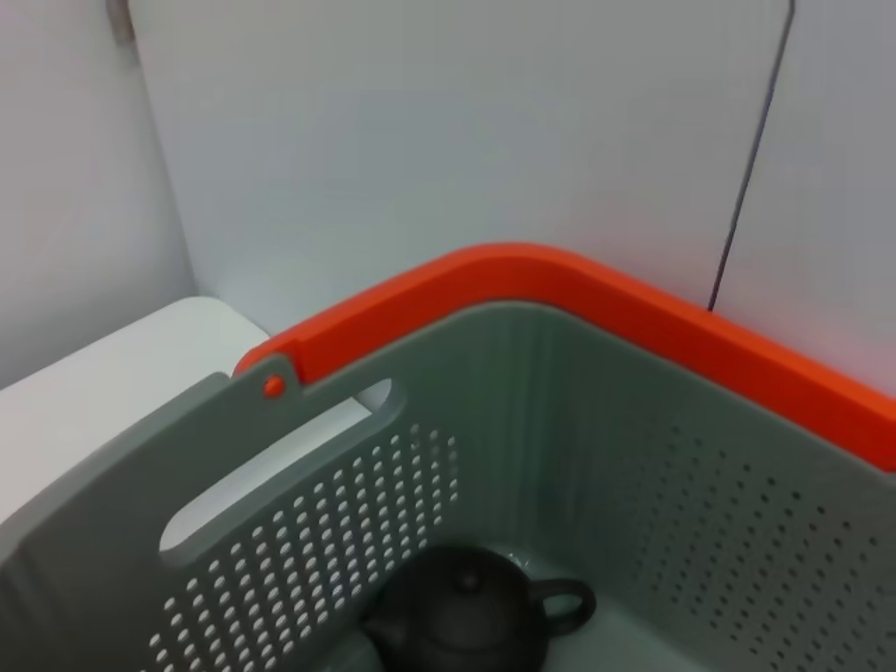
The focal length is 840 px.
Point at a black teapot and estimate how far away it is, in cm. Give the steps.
Pixel: (458, 609)
Edges: (371, 609), (594, 609)
Apparent size = 594 - 371 = 223 px
Actual size ≈ 10.9 cm
Depth = focal length * actual size / apparent size = 840 * 10.9 / 223 = 41.1 cm
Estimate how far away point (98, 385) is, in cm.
56.1
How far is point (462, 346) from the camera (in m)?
0.361
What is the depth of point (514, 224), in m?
0.382
